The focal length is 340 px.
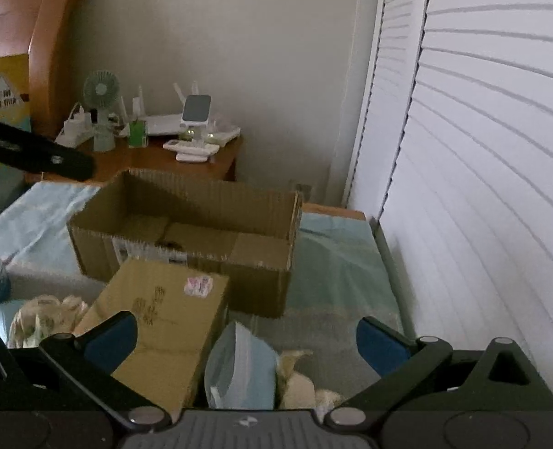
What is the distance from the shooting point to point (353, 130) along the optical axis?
93.9 centimetres

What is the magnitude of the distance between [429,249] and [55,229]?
1.516ft

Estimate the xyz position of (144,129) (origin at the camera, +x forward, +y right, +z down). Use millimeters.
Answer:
(786, -324, -240)

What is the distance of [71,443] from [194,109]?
2.606ft

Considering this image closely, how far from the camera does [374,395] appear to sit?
6.2 cm

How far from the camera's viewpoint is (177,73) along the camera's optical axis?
0.90m

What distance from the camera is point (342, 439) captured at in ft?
0.16

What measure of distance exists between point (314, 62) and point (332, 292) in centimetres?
73.7

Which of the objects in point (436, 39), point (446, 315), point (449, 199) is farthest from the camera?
point (436, 39)

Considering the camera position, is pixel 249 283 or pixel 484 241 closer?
pixel 484 241

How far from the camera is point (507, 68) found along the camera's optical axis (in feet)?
0.66

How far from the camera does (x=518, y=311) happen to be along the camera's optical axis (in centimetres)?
17.5

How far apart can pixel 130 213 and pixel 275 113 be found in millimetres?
639

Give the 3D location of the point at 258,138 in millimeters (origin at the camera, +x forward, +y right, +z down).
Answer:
(995, -51, -256)

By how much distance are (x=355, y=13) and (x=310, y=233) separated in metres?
0.70

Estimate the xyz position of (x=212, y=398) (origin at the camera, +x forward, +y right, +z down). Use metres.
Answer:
(0.193, -0.039, 0.110)

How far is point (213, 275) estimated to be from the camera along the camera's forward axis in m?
0.28

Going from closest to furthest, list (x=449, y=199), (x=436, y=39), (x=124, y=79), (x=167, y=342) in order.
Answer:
(x=167, y=342) → (x=449, y=199) → (x=436, y=39) → (x=124, y=79)

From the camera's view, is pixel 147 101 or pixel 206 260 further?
pixel 147 101

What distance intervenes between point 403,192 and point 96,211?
383 mm

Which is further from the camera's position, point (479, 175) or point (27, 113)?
point (27, 113)

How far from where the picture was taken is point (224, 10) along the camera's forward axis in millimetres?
807

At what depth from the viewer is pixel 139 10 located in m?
0.80
